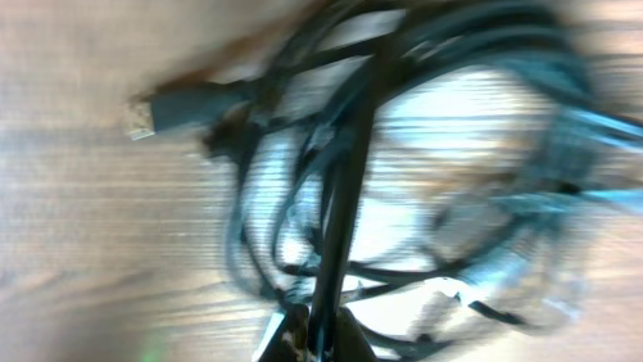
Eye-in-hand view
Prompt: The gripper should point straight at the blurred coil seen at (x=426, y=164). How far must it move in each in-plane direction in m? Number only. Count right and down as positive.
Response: [0.040, -0.005]

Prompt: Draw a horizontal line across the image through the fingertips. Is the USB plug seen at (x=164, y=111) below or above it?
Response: above

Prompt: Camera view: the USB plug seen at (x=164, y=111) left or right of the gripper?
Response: left

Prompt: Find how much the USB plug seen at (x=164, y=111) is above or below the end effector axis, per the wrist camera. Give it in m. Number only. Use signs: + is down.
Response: -0.027

